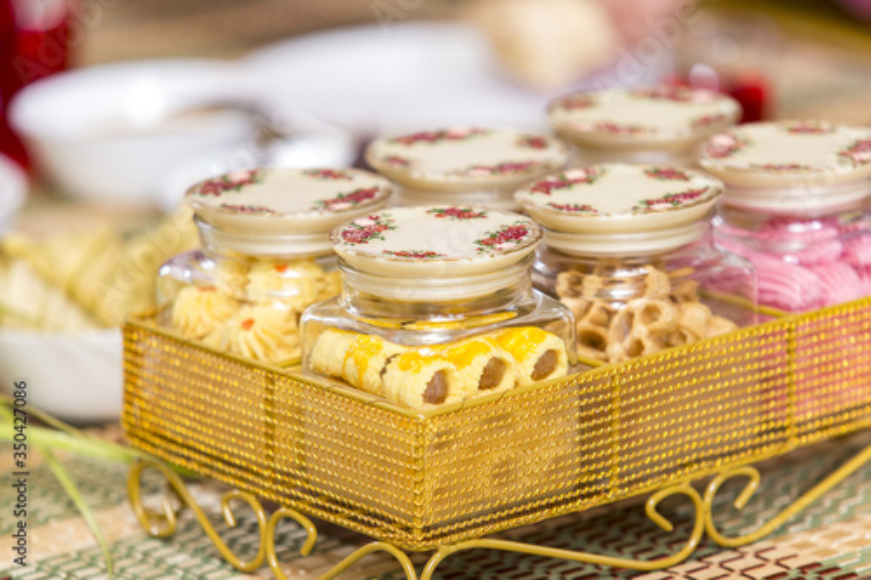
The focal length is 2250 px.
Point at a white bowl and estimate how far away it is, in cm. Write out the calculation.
Pixel: (129, 124)
Edges: (25, 141), (248, 96)
Size in pixels = √((248 − 25)² + (141 − 96)²) = 227 px
True size ≈ 13.2 cm
Distance = focal length × true size ÷ size in pixels = 2250 × 13.2 ÷ 227 = 130.8 cm
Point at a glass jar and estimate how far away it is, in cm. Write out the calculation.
Pixel: (438, 307)
Edges: (305, 314), (563, 307)
Size in pixels = √((563 − 305)² + (314 − 307)²) = 258 px
True size ≈ 8.9 cm
Distance = focal length × true size ÷ size in pixels = 2250 × 8.9 ÷ 258 = 77.6 cm
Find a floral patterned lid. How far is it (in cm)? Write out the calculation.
Pixel: (436, 241)
Edges: (331, 242), (540, 237)
Size in pixels = √((540 − 331)² + (242 − 237)²) = 209 px
True size ≈ 7.3 cm
Distance = focal length × true size ÷ size in pixels = 2250 × 7.3 ÷ 209 = 78.6 cm
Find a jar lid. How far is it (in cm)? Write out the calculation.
Pixel: (622, 206)
Edges: (525, 208), (715, 202)
Size in pixels = √((715 − 525)² + (208 − 202)²) = 190 px
True size ≈ 6.9 cm
Distance = focal length × true size ÷ size in pixels = 2250 × 6.9 ÷ 190 = 81.7 cm
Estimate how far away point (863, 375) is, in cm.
88.4
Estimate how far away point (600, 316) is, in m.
0.821
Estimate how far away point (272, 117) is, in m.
1.315
